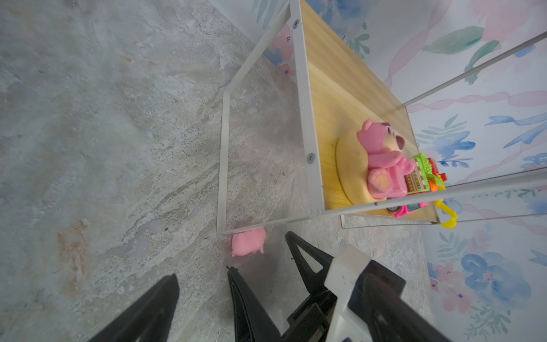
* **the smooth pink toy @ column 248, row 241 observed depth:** 25.4 cm.
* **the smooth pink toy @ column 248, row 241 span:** 4.5 cm.
